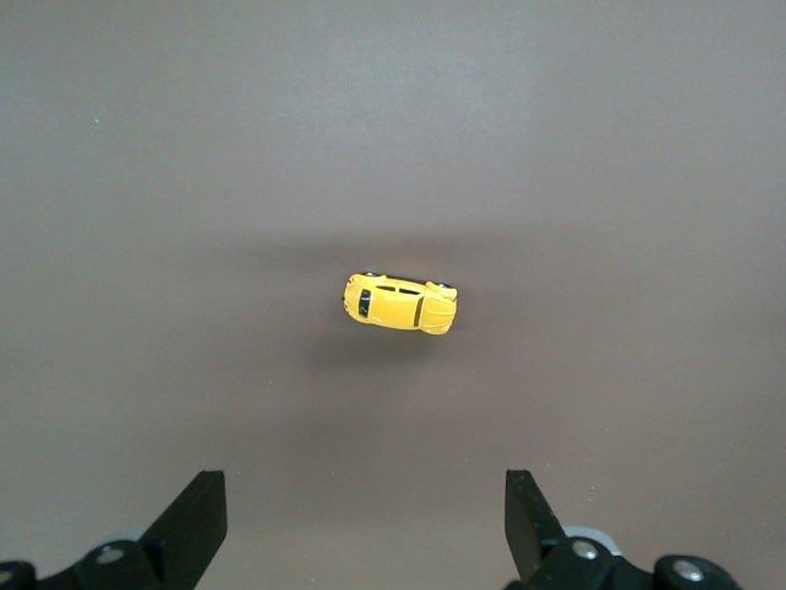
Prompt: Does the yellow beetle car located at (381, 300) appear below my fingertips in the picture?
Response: No.

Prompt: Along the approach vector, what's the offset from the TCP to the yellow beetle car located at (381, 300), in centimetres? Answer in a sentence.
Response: Ignoring sideways offset, the yellow beetle car located at (381, 300) is ahead of the fingertips along the gripper's pointing direction by 26.7 centimetres.

